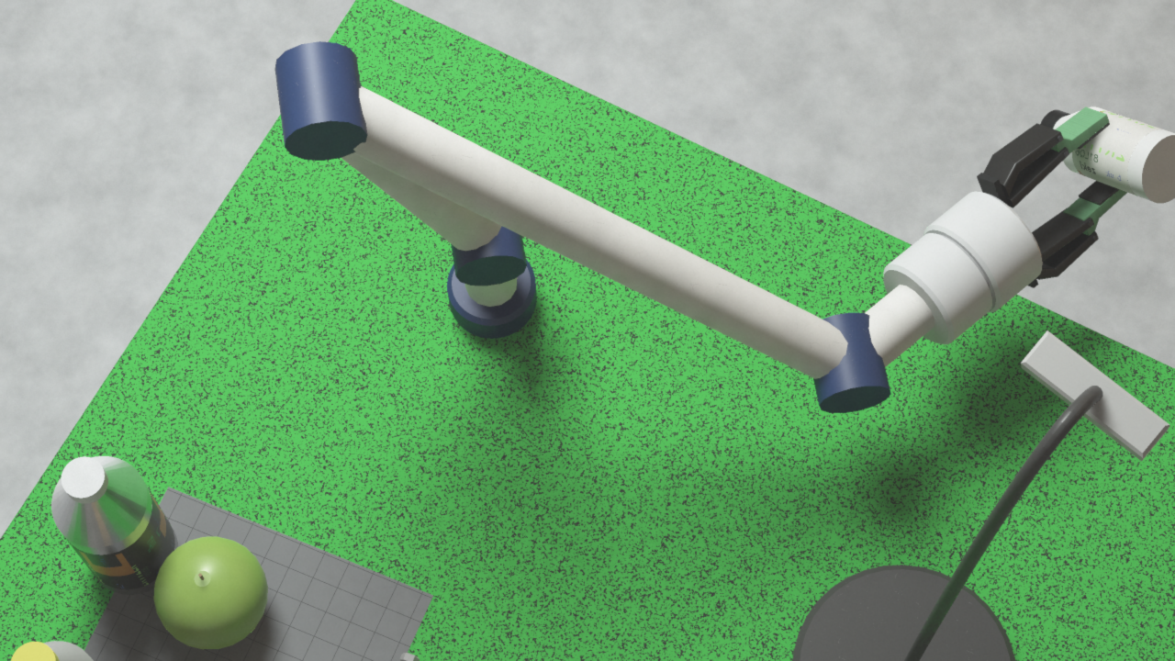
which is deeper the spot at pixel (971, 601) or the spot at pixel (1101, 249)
the spot at pixel (1101, 249)
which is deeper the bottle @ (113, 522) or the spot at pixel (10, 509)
the spot at pixel (10, 509)
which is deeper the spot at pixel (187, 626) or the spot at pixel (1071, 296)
the spot at pixel (1071, 296)
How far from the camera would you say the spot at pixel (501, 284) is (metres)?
1.70 metres
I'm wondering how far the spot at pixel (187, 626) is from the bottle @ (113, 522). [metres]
0.10 metres
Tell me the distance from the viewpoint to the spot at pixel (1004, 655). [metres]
1.64 metres
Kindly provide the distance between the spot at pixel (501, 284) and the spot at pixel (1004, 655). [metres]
0.47 metres
